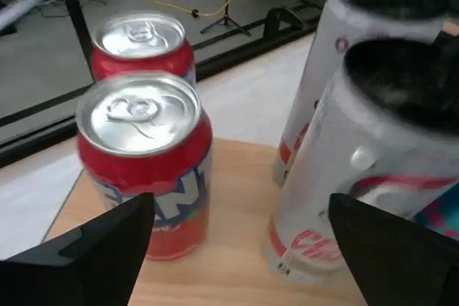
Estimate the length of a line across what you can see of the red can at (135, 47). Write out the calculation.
Real span ≈ 5.7 cm
Opposite edges: (94, 45), (192, 50)
Apparent span = √((192 − 94)² + (50 − 45)²) = 98 px
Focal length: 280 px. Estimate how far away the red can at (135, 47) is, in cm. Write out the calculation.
Distance from the camera = focal length × real span ÷ apparent span = 280 × 5.7 ÷ 98 = 16.3 cm
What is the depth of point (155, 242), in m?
0.164
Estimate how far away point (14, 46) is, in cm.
186.2
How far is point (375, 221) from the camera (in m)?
0.080
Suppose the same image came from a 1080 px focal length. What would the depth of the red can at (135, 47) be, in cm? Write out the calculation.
Distance from the camera = focal length × real span ÷ apparent span = 1080 × 5.7 ÷ 98 = 62.8 cm
